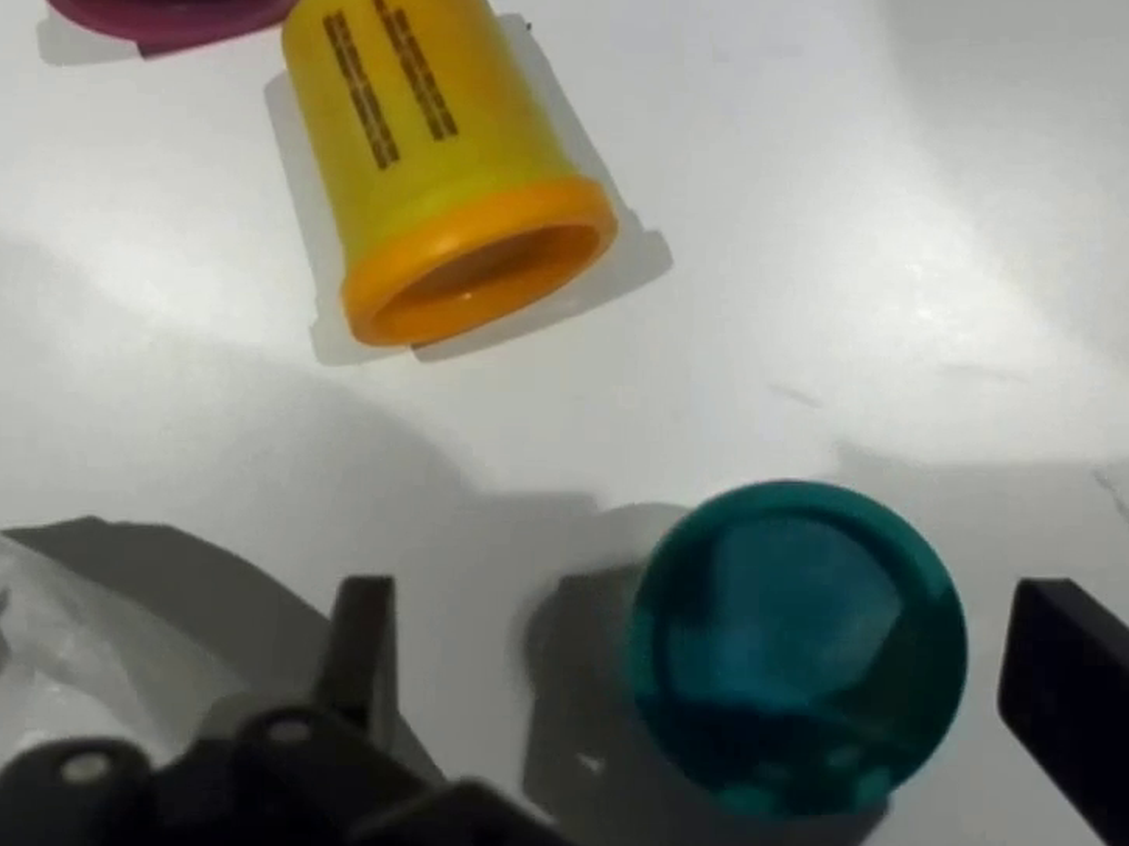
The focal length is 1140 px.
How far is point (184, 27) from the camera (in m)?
0.222
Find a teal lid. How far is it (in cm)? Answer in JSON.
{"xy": [796, 649], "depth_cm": 17.7}
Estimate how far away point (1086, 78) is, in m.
0.217
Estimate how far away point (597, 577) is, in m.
0.227
